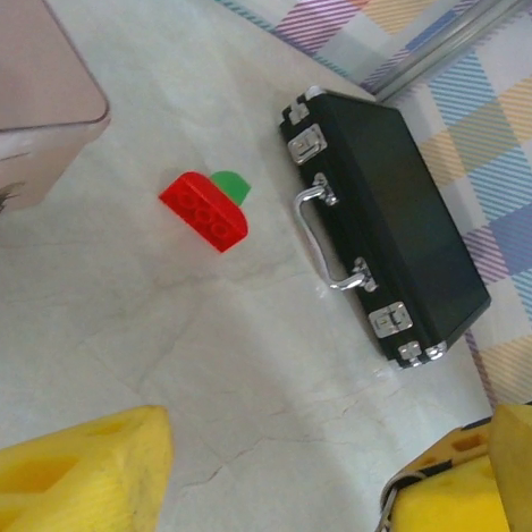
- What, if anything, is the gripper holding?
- The gripper isn't holding anything.
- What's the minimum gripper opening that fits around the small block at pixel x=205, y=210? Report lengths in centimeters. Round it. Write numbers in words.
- Four centimetres.
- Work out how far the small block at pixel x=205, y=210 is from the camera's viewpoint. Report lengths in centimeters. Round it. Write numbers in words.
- Thirty-three centimetres.
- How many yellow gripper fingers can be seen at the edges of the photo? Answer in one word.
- Two
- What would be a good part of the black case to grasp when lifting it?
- Its silver handle.
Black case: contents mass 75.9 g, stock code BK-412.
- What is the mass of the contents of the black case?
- The contents of the black case have a mass of 75.9 g.
